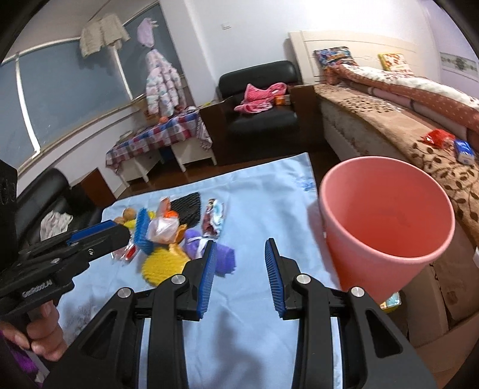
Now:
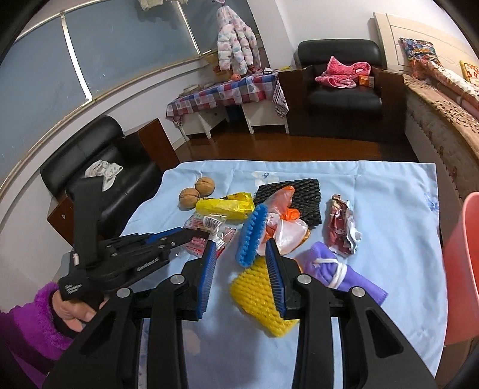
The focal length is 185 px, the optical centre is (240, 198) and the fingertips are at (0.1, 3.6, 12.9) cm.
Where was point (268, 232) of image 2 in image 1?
[153, 227]
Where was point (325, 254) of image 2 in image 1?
[194, 235]
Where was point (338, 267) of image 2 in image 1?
[200, 241]
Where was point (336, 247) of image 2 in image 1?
[209, 233]
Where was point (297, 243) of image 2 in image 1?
[173, 232]
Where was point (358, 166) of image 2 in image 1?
[234, 175]
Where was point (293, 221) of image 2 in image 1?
[168, 218]
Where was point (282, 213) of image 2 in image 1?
[161, 214]
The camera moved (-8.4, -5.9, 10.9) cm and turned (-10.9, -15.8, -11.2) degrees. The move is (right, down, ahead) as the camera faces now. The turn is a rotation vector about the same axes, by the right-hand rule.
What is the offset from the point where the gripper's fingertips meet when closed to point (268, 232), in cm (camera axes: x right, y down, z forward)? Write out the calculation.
Match in image 1: (153, 227)
Lens distortion: too large to triangulate
Depth ≈ 17.5 cm
Right of the camera ≈ 2.8 cm
Down from the camera ≈ 3.3 cm
Offset = (right, down, depth) - fingertips = (2.8, 3.3, 17.5) - (0.1, 3.6, 12.9) = (2.7, -0.3, 4.6) cm
If I closed now, would that point be between the fingertips? no
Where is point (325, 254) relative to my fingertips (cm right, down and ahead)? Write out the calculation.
Match in image 1: (194, 235)
Lens distortion: too large to triangulate
Depth ≈ 16.6 cm
Right of the camera ≈ 8.6 cm
Down from the camera ≈ 5.7 cm
Offset = (right, down, depth) - fingertips = (8.6, 5.7, 16.6) - (0.1, 3.6, 12.9) = (8.5, 2.1, 3.7) cm
If I closed now, would that point be between the fingertips? no
